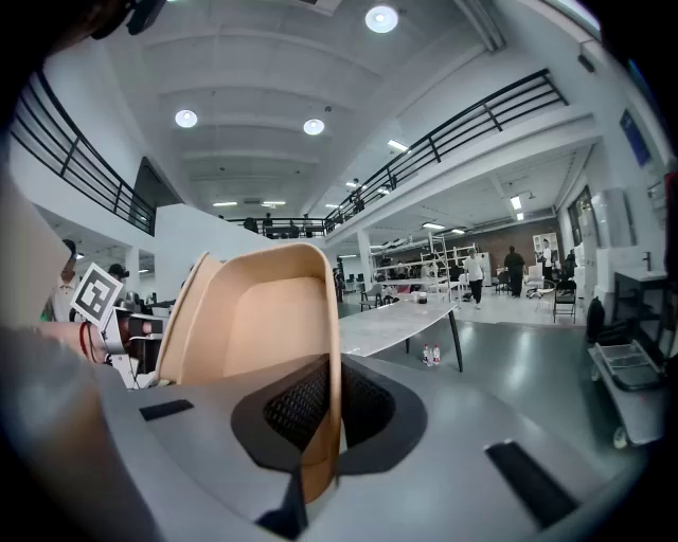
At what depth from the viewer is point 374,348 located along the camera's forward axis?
74.2 centimetres

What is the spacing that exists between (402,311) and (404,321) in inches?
10.17

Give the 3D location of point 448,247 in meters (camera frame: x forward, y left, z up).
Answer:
(6.193, -5.154, 1.298)

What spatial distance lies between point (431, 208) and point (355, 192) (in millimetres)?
2337

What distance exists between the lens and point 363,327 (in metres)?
1.081

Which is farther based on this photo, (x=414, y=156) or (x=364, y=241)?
(x=364, y=241)

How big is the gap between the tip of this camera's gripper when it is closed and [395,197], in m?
3.767

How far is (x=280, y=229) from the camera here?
587.3 centimetres

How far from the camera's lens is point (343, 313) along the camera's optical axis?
4.472 metres

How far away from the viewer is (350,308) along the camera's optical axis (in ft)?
16.488

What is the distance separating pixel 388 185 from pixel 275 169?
15.624 ft

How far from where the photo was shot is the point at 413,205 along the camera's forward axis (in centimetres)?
305.2

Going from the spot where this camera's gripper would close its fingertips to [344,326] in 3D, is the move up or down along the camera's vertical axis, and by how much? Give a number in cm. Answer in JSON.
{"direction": "down", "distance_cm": 32.4}

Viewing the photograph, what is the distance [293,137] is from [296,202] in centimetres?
398.0

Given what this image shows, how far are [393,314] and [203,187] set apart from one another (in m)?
8.565

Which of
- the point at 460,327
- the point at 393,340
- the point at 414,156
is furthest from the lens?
the point at 414,156

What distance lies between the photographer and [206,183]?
5.204 meters

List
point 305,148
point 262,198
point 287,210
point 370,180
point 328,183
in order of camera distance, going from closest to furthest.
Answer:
point 370,180, point 305,148, point 328,183, point 262,198, point 287,210

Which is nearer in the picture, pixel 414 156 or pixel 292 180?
pixel 414 156

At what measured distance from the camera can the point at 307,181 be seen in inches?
268.52

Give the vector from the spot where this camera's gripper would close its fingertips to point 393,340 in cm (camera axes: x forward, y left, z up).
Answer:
(69.2, -33.2, -29.3)

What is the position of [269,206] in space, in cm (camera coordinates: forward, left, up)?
(807.3, 350.4, 381.9)

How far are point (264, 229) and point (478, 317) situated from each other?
6961 mm

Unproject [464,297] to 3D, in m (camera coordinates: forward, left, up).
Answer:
(4.367, -4.305, -0.717)

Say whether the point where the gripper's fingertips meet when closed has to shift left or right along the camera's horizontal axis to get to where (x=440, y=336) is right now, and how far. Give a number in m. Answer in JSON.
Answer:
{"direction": "right", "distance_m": 1.720}

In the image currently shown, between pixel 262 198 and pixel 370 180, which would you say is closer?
pixel 370 180

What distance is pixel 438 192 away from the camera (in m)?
2.378
